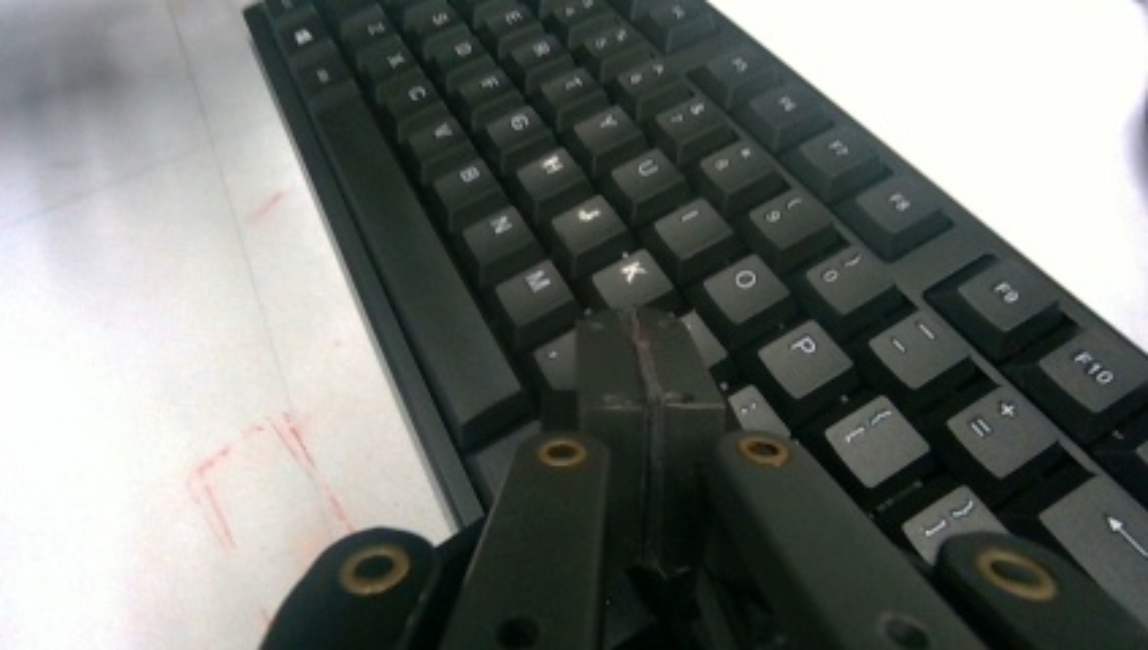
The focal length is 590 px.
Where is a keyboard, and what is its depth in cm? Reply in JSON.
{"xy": [575, 155], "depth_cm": 15.3}
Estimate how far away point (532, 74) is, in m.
0.16
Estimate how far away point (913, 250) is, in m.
0.13
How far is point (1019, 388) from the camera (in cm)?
11.1
